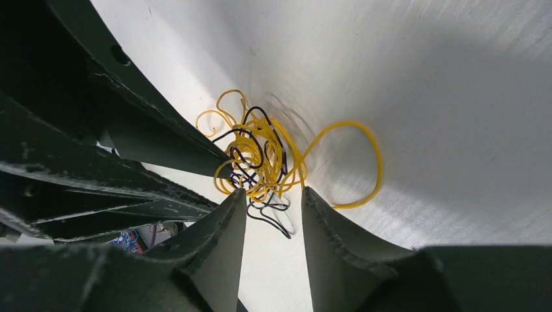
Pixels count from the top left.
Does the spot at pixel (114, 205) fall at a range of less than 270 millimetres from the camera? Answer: Yes.
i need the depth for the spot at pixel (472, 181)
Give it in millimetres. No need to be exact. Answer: Its depth is about 107 millimetres.
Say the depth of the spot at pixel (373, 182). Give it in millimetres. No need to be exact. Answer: It's roughly 140 millimetres from the lens.
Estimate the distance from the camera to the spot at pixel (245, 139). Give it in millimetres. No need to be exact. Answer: I'd estimate 187 millimetres.
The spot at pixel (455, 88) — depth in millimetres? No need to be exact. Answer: The spot at pixel (455, 88) sits about 99 millimetres away.
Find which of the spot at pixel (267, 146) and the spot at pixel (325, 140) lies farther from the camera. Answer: I think the spot at pixel (267, 146).
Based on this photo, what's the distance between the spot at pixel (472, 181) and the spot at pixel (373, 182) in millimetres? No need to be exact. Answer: Best guess: 43 millimetres.
